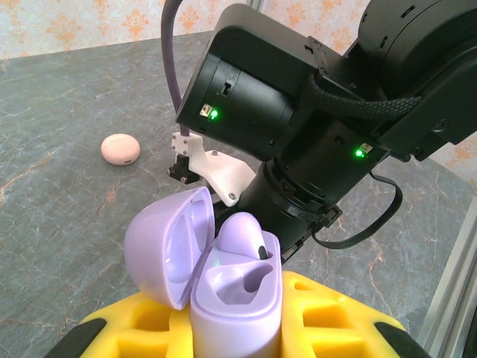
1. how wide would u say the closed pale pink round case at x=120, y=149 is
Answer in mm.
Approximately 48 mm.
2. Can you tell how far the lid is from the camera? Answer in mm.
Approximately 61 mm.
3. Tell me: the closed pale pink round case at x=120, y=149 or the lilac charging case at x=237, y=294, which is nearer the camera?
The lilac charging case.
